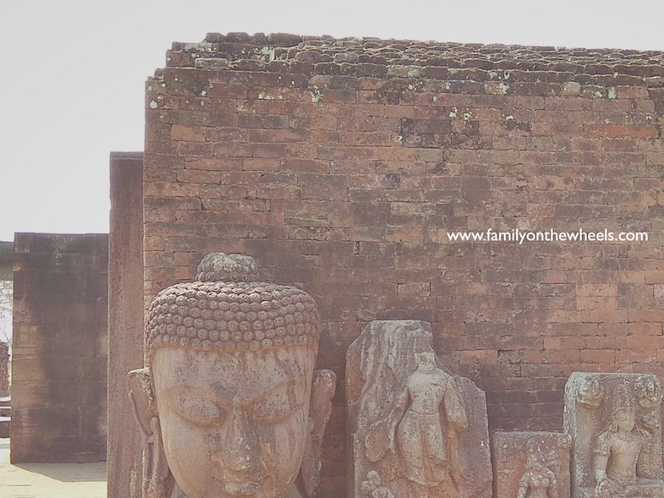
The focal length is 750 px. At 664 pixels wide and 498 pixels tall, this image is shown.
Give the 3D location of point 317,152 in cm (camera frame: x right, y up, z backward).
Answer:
(-10, 71, -565)

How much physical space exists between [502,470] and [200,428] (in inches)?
78.0

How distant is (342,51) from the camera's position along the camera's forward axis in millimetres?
6150

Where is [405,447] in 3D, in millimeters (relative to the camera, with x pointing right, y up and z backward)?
(470, -1269, -4674)

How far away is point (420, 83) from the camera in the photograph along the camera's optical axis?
584cm

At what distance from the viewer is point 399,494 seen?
4.68 meters

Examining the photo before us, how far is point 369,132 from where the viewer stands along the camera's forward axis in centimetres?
573

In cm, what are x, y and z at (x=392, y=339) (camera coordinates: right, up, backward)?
(42, -62, -508)

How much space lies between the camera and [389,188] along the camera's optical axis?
5.69 meters

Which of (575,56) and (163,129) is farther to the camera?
(575,56)

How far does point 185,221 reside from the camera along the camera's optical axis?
17.8 feet

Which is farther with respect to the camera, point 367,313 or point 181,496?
point 367,313

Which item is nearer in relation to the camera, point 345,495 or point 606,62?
point 345,495

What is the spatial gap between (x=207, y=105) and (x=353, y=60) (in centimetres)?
124

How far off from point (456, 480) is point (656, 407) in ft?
4.69

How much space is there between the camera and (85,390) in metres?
8.98

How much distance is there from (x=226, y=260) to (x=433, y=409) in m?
1.66

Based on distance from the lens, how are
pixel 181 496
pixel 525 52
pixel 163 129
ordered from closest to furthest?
pixel 181 496, pixel 163 129, pixel 525 52

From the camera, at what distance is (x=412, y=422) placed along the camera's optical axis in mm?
4691

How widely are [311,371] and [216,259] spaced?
976mm

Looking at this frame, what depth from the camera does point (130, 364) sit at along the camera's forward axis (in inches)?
241

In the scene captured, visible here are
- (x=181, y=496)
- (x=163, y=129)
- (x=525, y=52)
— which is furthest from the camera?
(x=525, y=52)

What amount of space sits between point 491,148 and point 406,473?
260 centimetres
